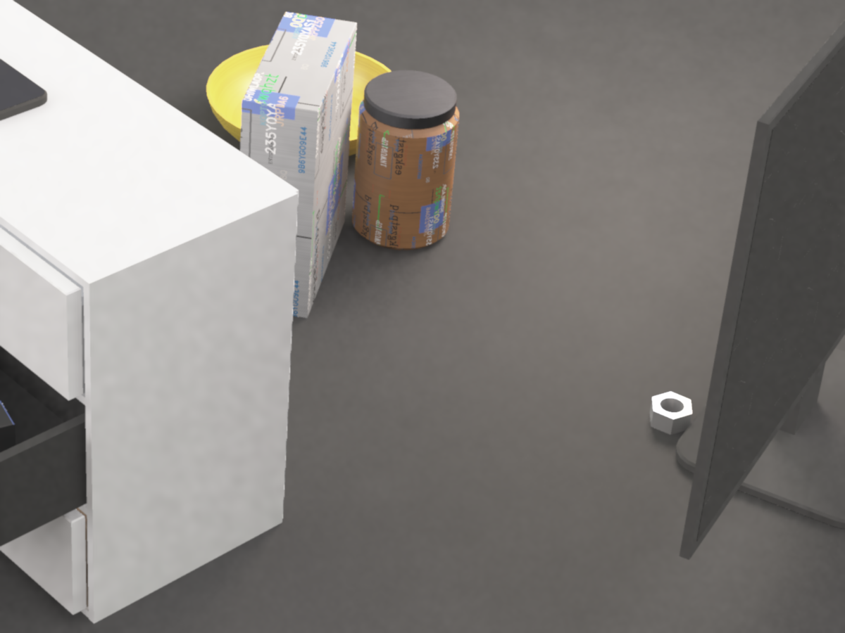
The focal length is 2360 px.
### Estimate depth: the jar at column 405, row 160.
roughly 2.08 m

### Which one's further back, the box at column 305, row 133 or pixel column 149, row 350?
the box at column 305, row 133

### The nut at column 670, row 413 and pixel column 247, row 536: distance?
roughly 0.38 m

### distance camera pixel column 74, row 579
roughly 1.70 m

